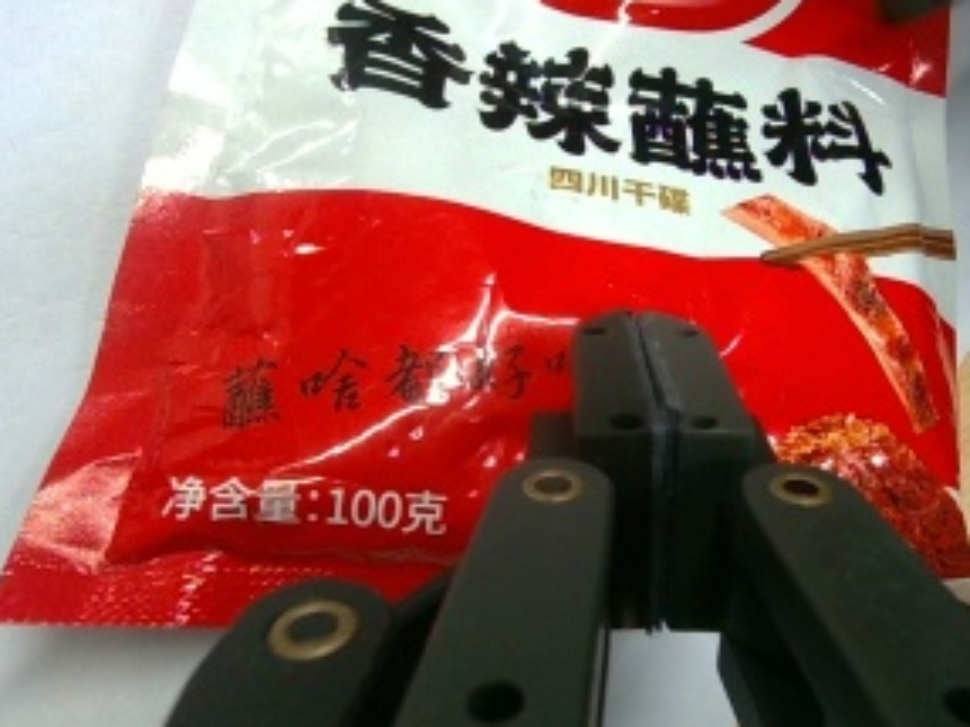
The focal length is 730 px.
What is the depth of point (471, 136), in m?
0.119
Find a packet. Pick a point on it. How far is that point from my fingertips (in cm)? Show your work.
Where the fingertips would meet: pixel (651, 437), depth ≈ 11.2 cm
Packet: pixel (461, 167), depth ≈ 11.5 cm
Ahead = object depth − fingertip depth = 11.5 − 11.2 = 0.3 cm
Right of the fingertips ≈ -3.0 cm
Down from the fingertips ≈ -4.2 cm
Total distance = √(ahead² + right² + down²) = √(0.3² + (-3.0)² + (-4.2)²) = 5.2 cm
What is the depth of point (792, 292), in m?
0.118
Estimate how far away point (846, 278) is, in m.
0.121
